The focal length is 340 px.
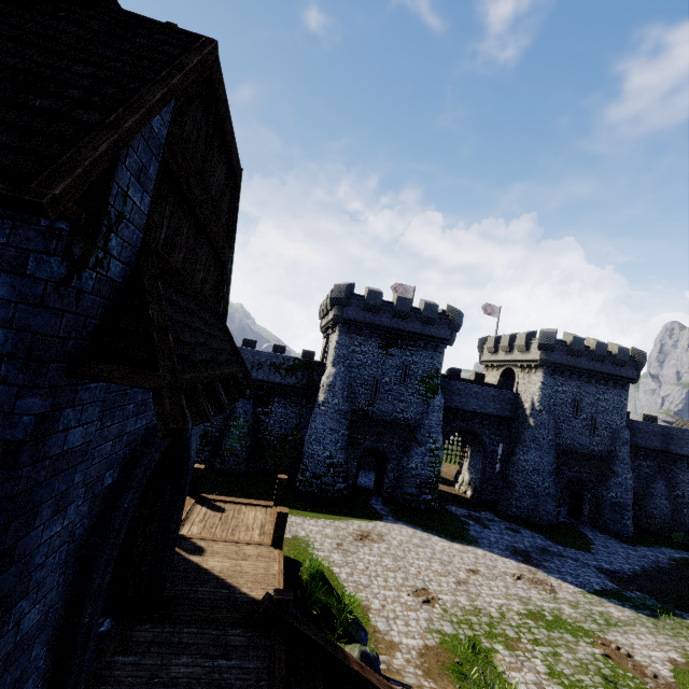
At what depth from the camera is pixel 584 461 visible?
105ft

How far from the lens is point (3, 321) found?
2.35 meters

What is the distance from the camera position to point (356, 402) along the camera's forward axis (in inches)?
1141

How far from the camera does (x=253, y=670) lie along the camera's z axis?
5.79 metres

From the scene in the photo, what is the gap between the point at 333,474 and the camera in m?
27.3

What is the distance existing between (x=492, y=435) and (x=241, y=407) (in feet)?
80.4

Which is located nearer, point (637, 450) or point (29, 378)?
point (29, 378)

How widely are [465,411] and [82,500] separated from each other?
34064 millimetres

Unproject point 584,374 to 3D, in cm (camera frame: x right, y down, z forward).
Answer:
(2277, 281, 3275)

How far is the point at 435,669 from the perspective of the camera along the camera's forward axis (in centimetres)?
1155

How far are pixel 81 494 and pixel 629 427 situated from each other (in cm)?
4602

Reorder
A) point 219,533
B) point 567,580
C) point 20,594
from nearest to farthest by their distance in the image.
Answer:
1. point 20,594
2. point 219,533
3. point 567,580

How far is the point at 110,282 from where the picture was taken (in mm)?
3029

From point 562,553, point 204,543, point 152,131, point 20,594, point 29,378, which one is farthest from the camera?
point 562,553

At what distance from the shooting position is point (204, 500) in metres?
12.3

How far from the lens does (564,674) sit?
40.9 feet

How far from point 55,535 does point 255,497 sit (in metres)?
22.6

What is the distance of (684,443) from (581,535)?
52.8 feet

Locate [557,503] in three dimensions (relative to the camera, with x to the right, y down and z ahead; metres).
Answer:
(19.63, 14.66, 31.81)

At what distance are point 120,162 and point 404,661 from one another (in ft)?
51.0

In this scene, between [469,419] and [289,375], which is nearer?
[289,375]

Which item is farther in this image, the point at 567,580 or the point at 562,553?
the point at 562,553

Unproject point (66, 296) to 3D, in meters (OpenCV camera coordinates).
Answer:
(-2.00, -0.34, 2.48)
